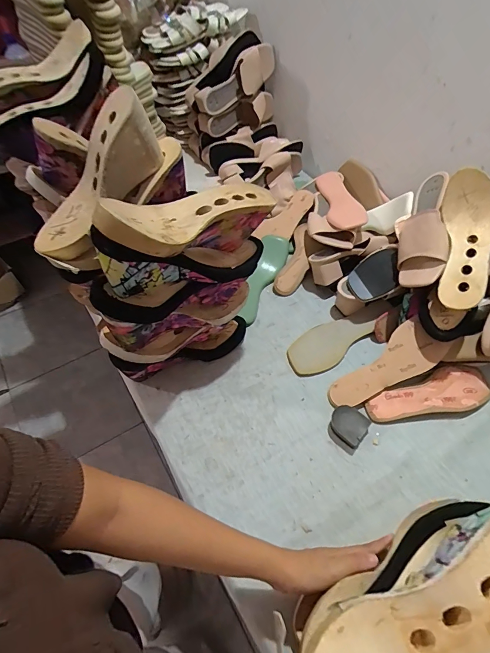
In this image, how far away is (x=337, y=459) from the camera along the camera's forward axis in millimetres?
575

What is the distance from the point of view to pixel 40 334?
58.79 inches

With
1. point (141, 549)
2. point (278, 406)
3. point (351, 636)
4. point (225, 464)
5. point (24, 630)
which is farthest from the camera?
point (278, 406)

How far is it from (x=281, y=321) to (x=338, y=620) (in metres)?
0.51

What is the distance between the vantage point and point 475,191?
57.8 cm

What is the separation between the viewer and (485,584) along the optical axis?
26.3cm

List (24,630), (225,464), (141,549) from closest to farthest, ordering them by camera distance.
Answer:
(24,630) → (141,549) → (225,464)

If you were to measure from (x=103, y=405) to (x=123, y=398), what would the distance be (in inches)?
3.07

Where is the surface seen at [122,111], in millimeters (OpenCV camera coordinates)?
(-142, -249, 418)

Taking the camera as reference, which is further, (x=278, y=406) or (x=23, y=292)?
(x=23, y=292)

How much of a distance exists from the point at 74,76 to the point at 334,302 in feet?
2.03

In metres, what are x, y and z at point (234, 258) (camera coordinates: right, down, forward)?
(-0.016, -0.098, 0.522)

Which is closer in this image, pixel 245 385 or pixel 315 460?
pixel 315 460

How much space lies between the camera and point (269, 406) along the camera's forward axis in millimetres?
624

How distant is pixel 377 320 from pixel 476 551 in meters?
0.47

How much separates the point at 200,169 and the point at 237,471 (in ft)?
2.67

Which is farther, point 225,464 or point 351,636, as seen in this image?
point 225,464

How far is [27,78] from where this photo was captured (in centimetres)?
62.9

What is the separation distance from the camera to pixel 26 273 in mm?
1498

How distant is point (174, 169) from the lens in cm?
48.7

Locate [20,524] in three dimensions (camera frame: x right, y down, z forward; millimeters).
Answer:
(-161, 142, 258)

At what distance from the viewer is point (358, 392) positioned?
0.61 metres

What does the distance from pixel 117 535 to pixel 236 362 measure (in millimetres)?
369
